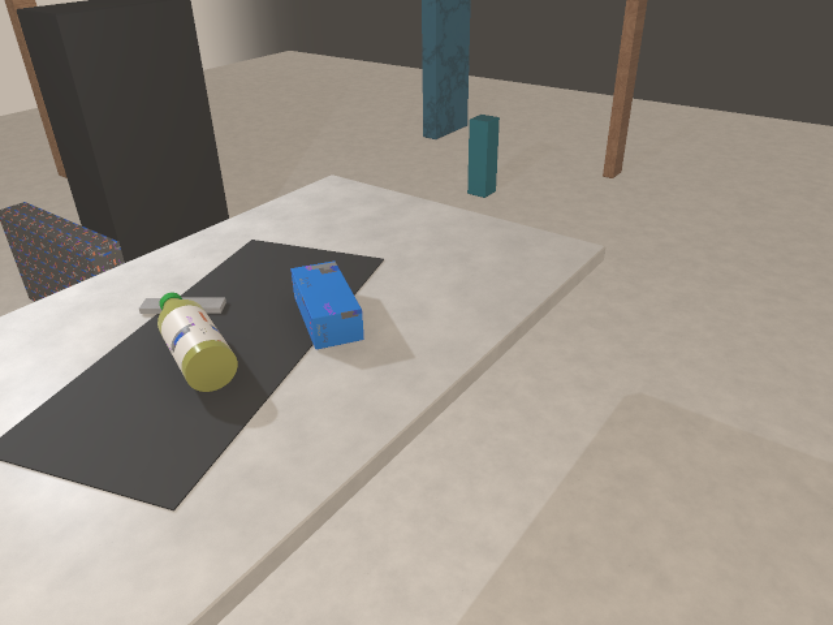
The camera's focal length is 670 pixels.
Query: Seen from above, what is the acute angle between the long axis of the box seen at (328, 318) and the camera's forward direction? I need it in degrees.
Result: 19
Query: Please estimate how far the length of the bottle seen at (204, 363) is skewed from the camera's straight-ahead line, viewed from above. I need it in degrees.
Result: 31
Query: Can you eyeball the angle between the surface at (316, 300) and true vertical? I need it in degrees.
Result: 90
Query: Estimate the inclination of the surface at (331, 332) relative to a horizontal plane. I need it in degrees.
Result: 90
